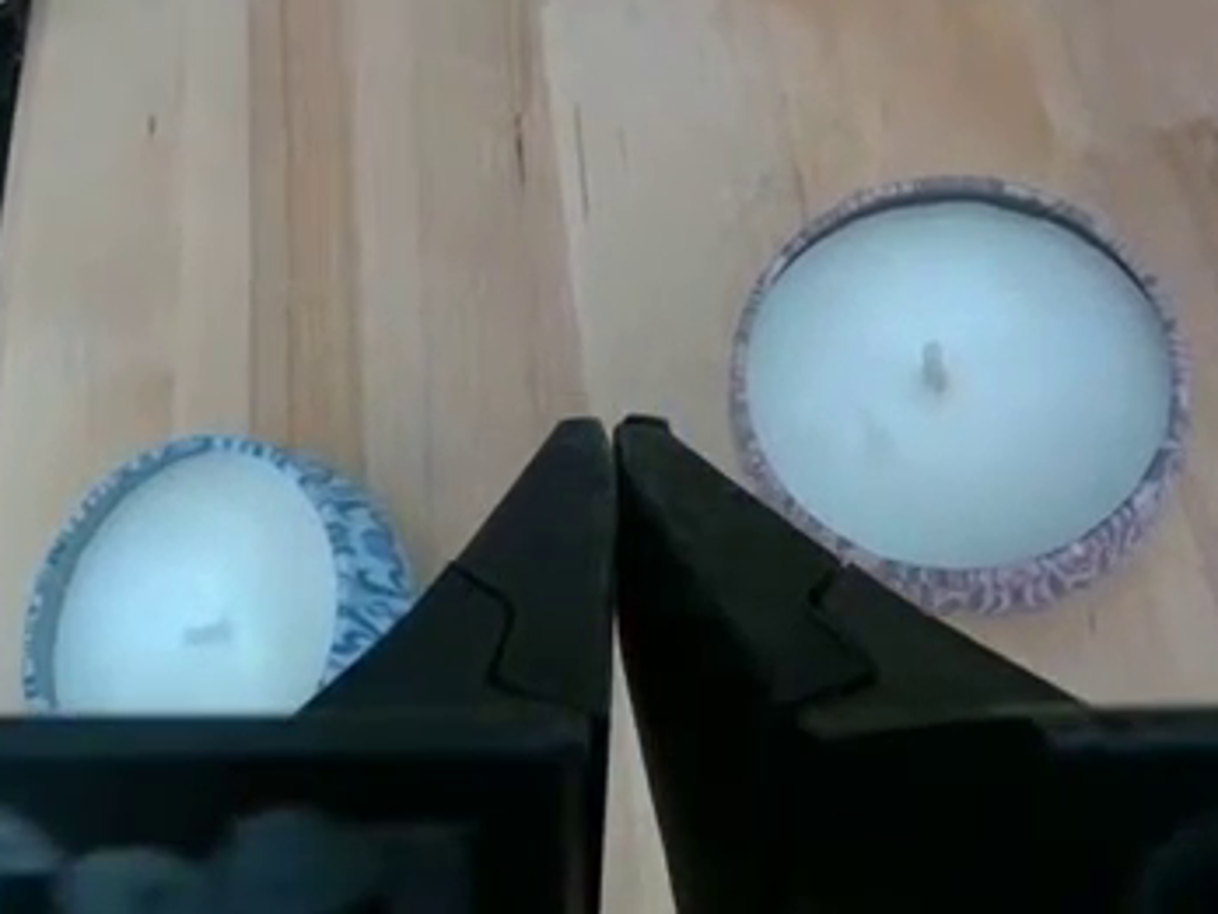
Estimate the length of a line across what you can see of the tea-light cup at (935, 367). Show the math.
True size ≈ 6.1 cm
Endpoints: (770, 263), (1161, 510)
Apparent size = √((1161 − 770)² + (510 − 263)²) = 462 px
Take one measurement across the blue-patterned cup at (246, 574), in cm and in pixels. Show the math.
True size ≈ 6.3 cm
Endpoints: (36, 574), (407, 574)
Apparent size = 407 − 36 = 371 px
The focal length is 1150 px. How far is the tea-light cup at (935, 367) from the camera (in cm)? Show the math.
Depth = focal length × true size ÷ apparent size = 1150 × 6.1 ÷ 462 = 15.2 cm
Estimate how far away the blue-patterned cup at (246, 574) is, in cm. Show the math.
Depth = focal length × true size ÷ apparent size = 1150 × 6.3 ÷ 371 = 19.5 cm
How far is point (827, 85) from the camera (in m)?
0.22
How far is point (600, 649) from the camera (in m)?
0.07
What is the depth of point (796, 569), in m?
0.07
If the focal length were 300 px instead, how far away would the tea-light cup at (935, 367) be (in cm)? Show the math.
Depth = focal length × true size ÷ apparent size = 300 × 6.1 ÷ 462 = 4.0 cm
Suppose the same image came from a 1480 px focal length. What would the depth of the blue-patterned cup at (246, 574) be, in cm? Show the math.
Depth = focal length × true size ÷ apparent size = 1480 × 6.3 ÷ 371 = 25.1 cm
